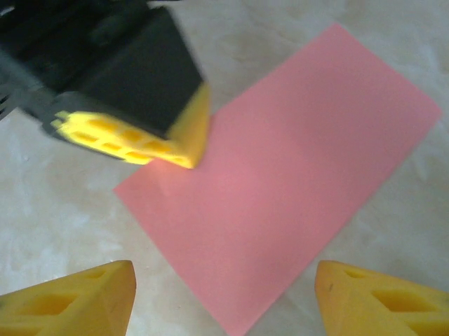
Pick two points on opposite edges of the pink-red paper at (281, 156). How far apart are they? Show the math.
Real size ≈ 11.4 cm
Opposite edges: (235, 99), (339, 229)
Apparent size = sqrt((339 - 235)^2 + (229 - 99)^2) = 166 px
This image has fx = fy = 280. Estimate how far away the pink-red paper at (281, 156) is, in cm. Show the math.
Depth = focal length * real size / apparent size = 280 * 11.4 / 166 = 19.2 cm
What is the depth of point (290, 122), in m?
0.194
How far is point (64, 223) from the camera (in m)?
0.176
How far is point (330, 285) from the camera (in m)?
0.082
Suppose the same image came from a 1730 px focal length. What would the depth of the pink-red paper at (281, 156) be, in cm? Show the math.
Depth = focal length * real size / apparent size = 1730 * 11.4 / 166 = 118.8 cm
